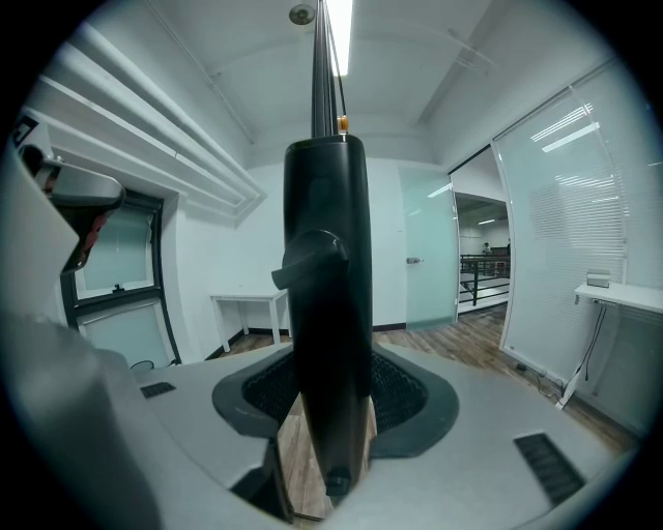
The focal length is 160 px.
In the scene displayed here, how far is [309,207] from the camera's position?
0.231ft

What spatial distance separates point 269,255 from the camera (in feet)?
6.971

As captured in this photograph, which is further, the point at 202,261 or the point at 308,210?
the point at 202,261

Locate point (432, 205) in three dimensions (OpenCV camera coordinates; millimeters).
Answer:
(1491, -888, 1997)

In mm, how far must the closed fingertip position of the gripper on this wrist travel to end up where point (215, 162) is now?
1990

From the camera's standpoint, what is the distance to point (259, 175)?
2.059m

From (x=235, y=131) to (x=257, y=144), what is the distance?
0.452 meters

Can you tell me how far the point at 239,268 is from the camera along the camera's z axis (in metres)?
2.139

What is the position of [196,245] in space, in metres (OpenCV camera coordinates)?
(-1.498, -0.218, 1.411)

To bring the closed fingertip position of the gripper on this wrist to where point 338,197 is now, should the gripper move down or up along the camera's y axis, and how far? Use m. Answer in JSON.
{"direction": "up", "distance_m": 0.085}

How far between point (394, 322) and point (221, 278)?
98.20 inches

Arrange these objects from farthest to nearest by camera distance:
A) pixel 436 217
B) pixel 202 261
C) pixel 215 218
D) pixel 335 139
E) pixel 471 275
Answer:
pixel 471 275 > pixel 436 217 > pixel 215 218 > pixel 202 261 > pixel 335 139

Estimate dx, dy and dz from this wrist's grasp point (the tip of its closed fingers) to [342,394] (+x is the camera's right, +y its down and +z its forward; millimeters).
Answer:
(14, 27, -26)

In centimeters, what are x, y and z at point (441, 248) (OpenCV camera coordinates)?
(162.8, -24.4, 202.7)

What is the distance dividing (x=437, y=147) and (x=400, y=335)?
3132 mm

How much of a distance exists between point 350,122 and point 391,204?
1607 mm

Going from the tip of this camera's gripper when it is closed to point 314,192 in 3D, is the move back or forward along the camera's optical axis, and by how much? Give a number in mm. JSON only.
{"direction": "back", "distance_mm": 37}

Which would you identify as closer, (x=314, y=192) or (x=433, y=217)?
(x=314, y=192)

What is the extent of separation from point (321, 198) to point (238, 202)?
2630 millimetres

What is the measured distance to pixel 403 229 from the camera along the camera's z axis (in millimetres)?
2039

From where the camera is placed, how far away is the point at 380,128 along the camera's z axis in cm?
205.4

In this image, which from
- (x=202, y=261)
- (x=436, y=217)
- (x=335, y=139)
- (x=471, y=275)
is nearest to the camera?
(x=335, y=139)

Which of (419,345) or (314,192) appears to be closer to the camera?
(314,192)

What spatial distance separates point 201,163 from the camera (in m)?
1.069

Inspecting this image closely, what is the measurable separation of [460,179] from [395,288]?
2288 millimetres

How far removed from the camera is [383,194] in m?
2.023

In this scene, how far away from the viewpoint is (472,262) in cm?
229.0
